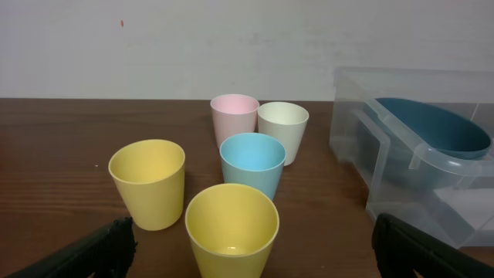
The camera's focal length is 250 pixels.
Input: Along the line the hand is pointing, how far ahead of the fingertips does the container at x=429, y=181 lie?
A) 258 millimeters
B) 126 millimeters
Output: B
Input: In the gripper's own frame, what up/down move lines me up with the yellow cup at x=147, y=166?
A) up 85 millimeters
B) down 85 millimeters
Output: B
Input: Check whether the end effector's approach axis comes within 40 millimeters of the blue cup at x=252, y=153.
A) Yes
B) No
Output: B
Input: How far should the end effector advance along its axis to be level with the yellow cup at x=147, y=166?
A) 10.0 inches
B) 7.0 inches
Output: B
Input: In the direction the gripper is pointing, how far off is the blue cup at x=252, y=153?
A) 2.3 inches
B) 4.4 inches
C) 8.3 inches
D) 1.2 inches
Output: C
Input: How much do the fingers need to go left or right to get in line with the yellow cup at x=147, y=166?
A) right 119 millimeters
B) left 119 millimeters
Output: B
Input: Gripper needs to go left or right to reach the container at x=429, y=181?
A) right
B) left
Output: A
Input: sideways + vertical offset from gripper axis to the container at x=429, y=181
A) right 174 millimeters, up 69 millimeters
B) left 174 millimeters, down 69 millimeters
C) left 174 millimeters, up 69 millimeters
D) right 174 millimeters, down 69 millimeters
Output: D
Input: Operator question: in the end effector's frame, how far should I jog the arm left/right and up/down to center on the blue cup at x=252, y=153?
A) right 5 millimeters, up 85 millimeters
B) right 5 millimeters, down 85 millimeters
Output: B
